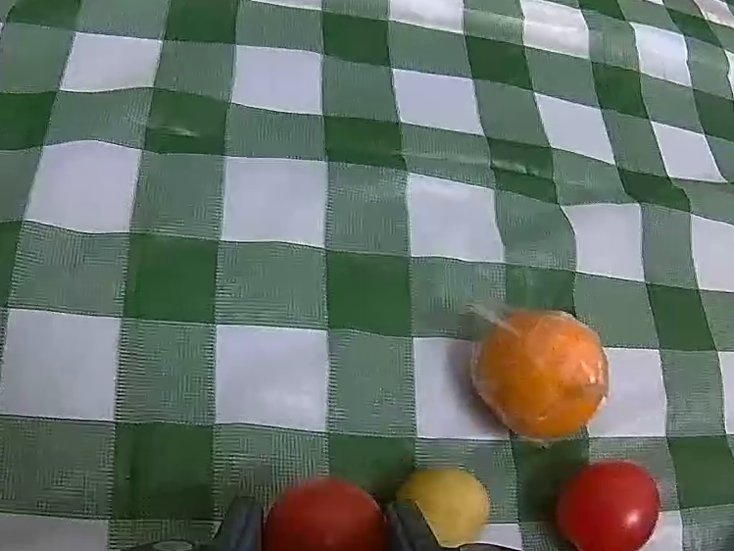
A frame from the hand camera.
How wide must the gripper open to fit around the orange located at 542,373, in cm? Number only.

3.9

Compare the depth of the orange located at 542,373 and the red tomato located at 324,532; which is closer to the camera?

red tomato

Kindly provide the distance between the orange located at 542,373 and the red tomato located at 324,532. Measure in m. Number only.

0.089

